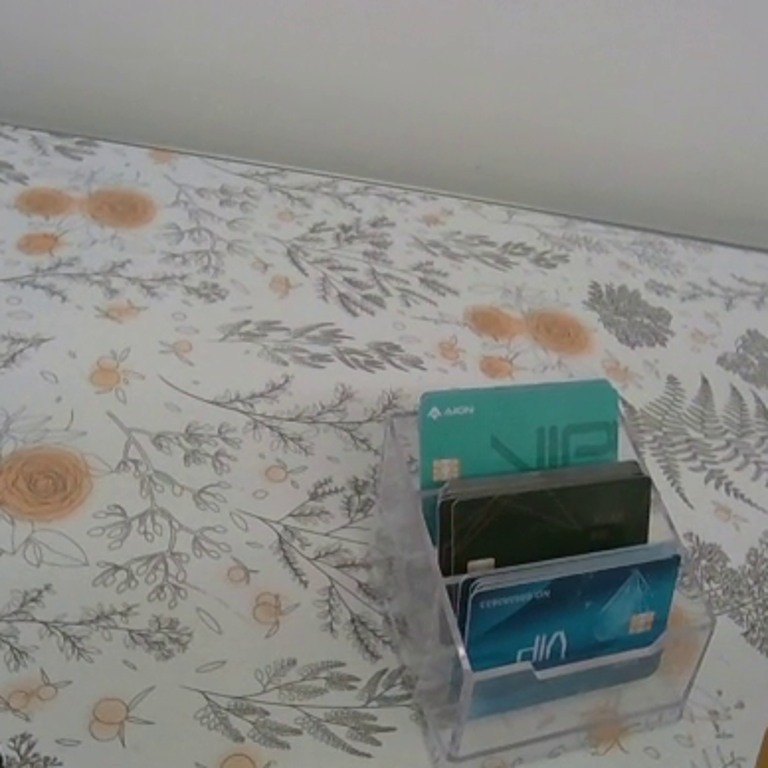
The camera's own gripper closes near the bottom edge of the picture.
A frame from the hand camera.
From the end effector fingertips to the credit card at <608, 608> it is 21.1 cm.
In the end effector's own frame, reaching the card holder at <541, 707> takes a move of 6.1 cm to the right, 12.3 cm down and 14.6 cm forward.
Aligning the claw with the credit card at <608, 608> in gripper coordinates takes 8.7 cm to the right and 9.6 cm down.
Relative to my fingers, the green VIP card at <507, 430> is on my right.
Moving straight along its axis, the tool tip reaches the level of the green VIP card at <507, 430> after 20.8 cm.
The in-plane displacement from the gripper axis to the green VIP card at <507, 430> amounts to 5.2 cm to the right and 4.2 cm down.
